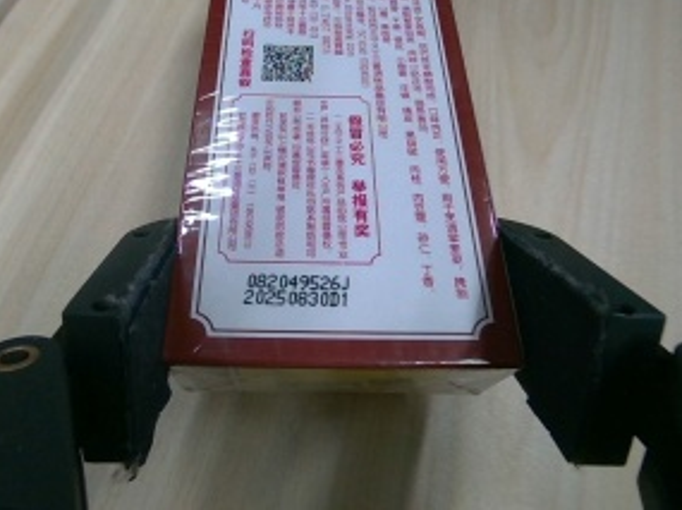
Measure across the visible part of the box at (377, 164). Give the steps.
True span ≈ 5.1 cm
Edge pixels: (187, 164), (482, 164)
Span in pixels = 482 - 187 = 295 px
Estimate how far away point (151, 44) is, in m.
0.167
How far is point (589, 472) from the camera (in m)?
0.112
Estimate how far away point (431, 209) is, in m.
0.085
